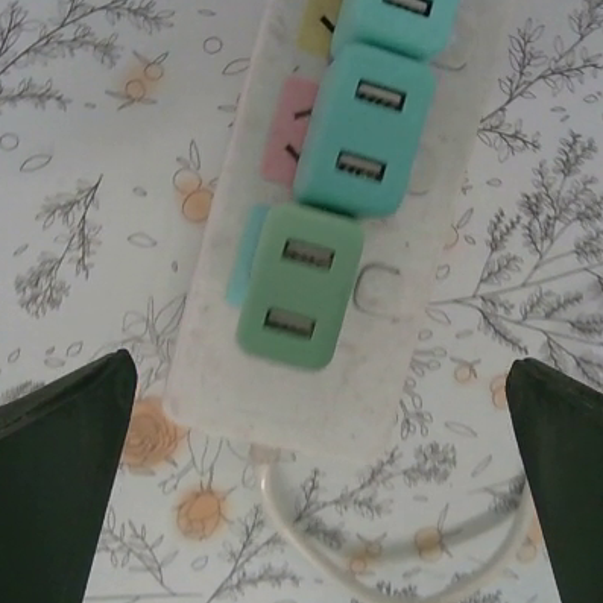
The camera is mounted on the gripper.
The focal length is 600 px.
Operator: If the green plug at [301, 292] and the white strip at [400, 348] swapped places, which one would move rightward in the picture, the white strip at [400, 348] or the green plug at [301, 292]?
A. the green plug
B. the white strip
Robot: A
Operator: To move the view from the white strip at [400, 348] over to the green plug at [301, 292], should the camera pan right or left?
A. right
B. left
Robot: B
